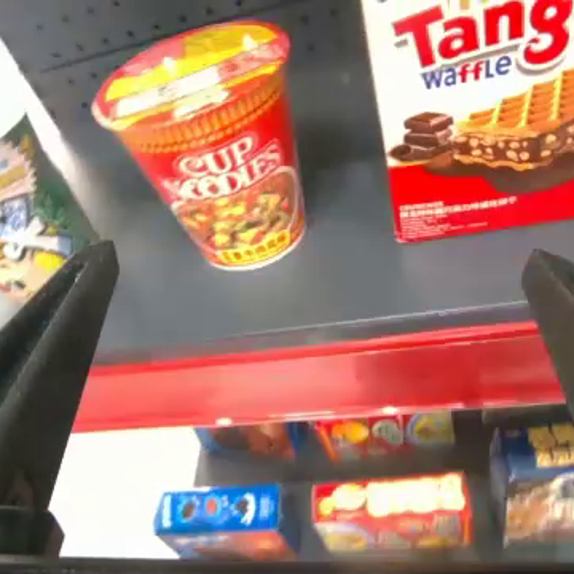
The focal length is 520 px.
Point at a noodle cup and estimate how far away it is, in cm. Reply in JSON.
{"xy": [224, 144], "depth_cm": 23.0}
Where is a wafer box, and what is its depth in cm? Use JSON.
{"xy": [503, 110], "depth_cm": 21.5}
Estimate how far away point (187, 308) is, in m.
0.287
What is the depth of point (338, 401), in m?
0.259
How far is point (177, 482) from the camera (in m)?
0.693
